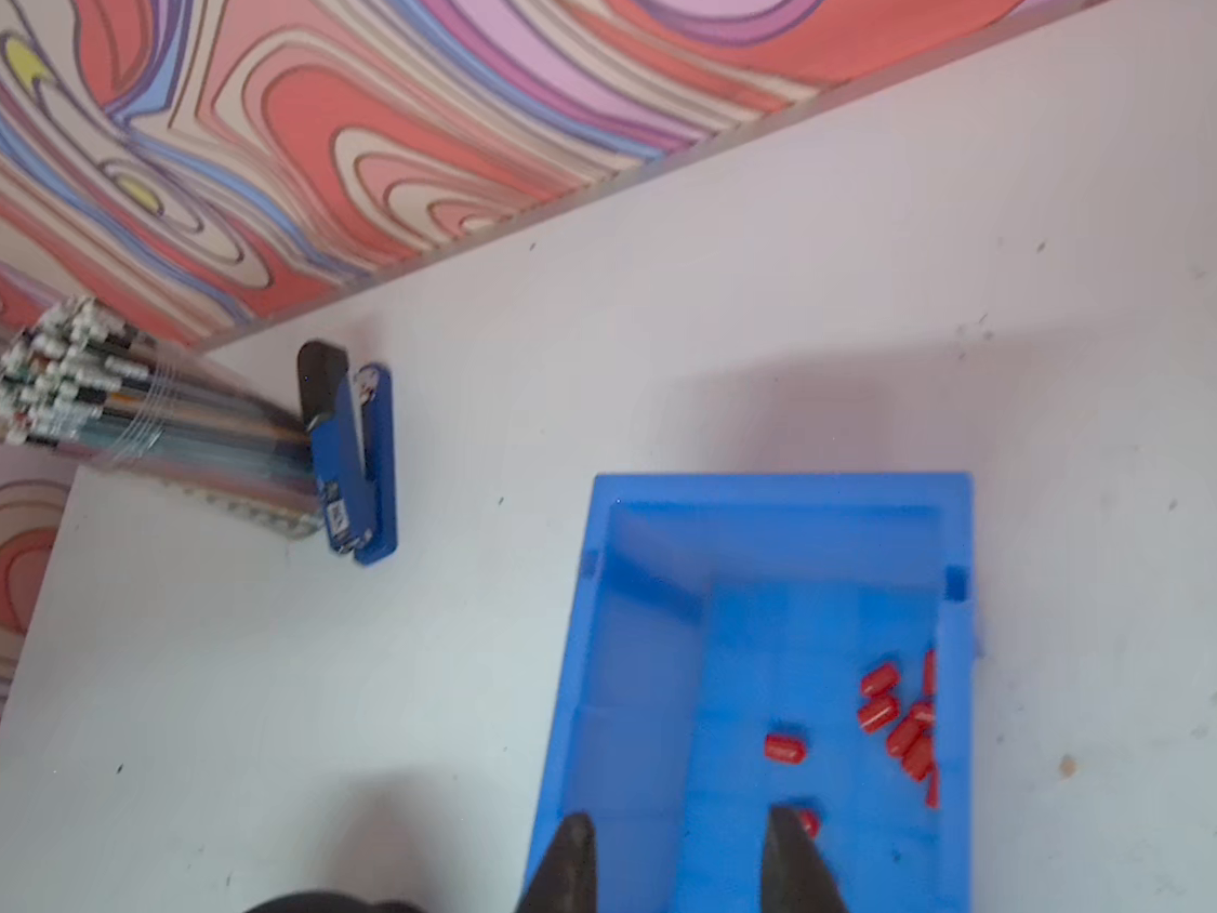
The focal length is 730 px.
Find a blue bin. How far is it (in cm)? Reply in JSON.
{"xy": [752, 586], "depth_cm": 38.5}
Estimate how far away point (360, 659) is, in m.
0.485
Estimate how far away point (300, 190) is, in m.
0.582
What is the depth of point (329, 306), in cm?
64.5
